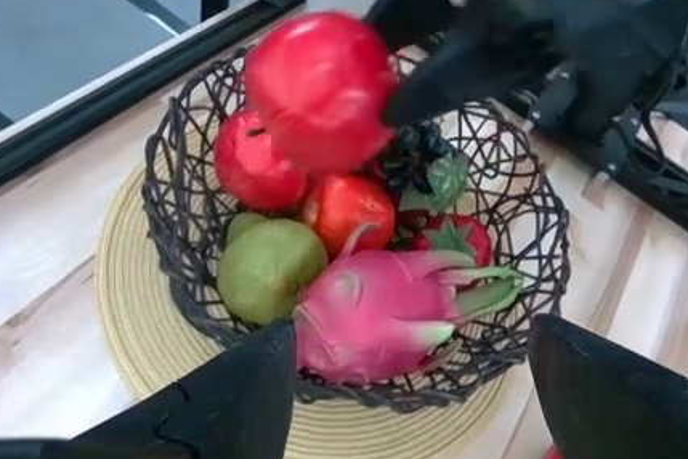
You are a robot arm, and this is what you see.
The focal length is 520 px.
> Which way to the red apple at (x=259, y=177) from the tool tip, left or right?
left
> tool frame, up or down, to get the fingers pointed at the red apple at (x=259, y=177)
down
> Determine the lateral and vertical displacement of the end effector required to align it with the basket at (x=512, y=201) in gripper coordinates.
121 mm to the right and 64 mm down
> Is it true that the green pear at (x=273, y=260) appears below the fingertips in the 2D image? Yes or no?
no
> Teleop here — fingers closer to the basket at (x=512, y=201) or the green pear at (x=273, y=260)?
the green pear
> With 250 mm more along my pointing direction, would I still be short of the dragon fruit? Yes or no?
no
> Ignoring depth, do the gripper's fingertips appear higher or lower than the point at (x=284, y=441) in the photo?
higher
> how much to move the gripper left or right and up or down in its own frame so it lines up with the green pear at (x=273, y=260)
74 mm to the left and 72 mm down
